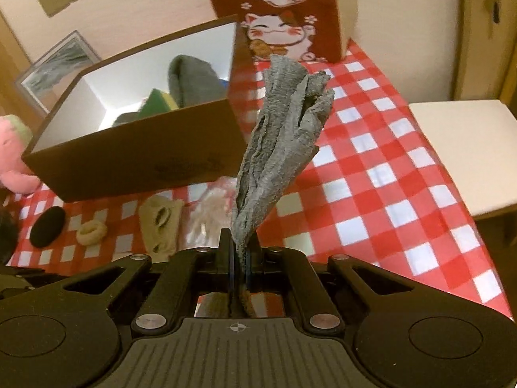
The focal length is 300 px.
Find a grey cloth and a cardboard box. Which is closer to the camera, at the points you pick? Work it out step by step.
Grey cloth: pixel (193, 79), depth ≈ 41.9 cm
Cardboard box: pixel (84, 157), depth ≈ 35.0 cm
Compare the depths: 35.0 < 41.9
Answer: cardboard box
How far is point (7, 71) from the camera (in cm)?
58.2
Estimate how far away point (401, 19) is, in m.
0.659
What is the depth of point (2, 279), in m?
0.197
